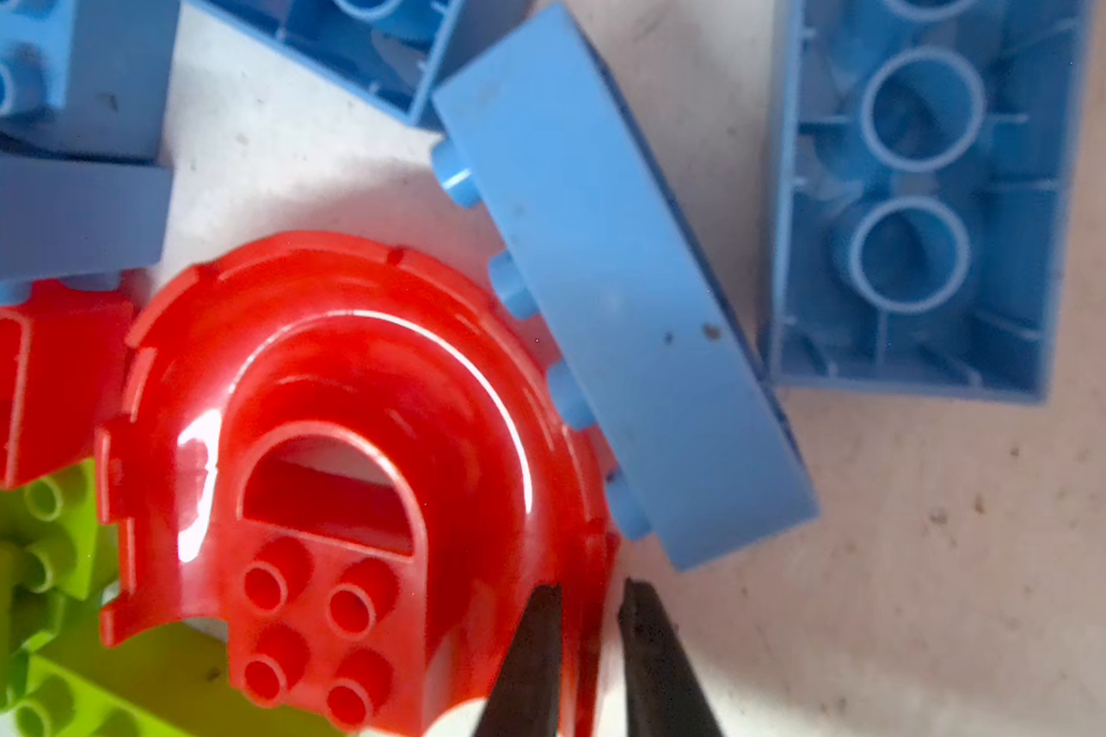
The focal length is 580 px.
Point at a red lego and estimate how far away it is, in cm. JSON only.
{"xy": [351, 480], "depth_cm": 10.7}
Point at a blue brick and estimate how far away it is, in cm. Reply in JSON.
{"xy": [545, 150], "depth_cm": 6.8}
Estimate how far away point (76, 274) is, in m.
0.104
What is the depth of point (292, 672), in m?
0.096
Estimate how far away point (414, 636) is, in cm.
9.4
